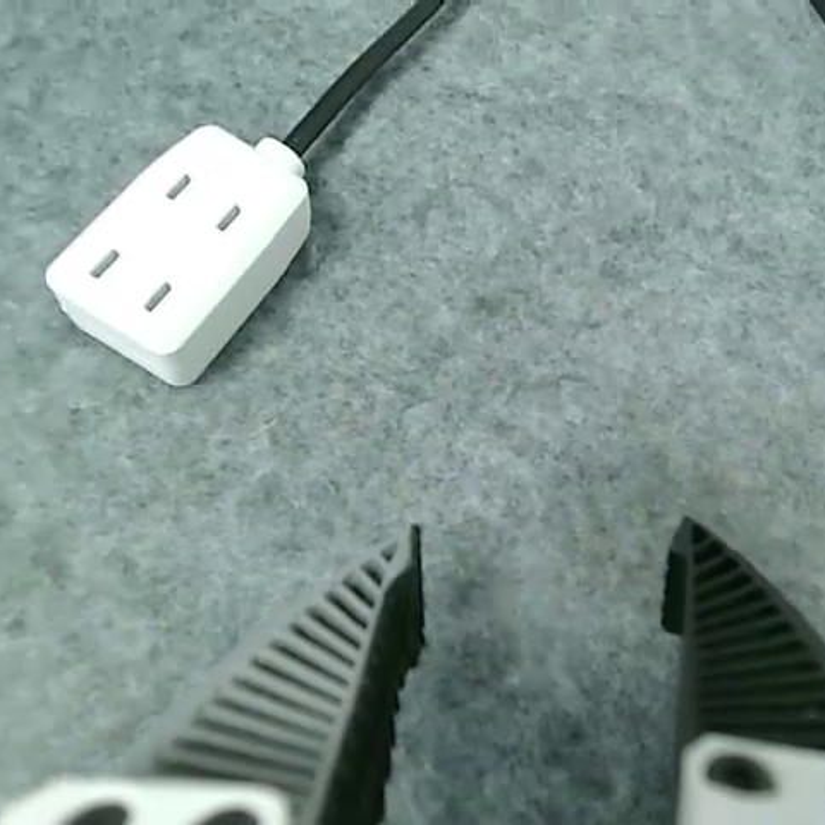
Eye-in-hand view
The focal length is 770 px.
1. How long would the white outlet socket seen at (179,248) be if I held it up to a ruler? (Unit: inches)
2.0 in, roughly.
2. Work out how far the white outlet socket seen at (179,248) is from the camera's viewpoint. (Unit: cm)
Its depth is about 13.9 cm.
